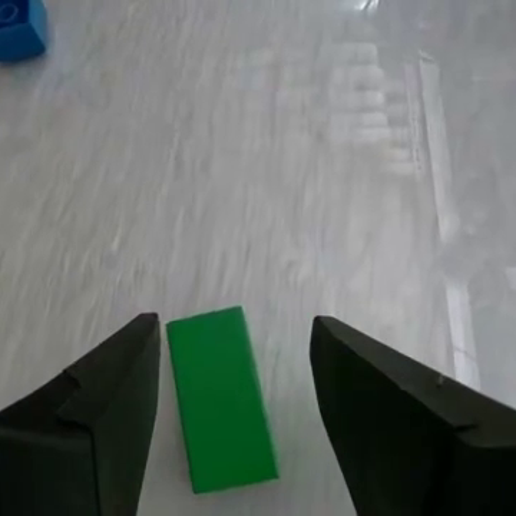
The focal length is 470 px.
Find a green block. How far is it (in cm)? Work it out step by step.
Position in the image: (221, 399)
Endpoints: (202, 314), (237, 487)
Apparent size = sqrt((237 - 202)**2 + (487 - 314)**2) = 177 px
True size ~ 6.0 cm
Distance from the camera = focal length * true size / apparent size = 470 * 6.0 / 177 = 15.9 cm
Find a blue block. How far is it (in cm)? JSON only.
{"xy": [9, 29], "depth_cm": 23.9}
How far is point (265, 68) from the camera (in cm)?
23.0
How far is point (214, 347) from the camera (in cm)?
17.1
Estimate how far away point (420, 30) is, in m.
0.220
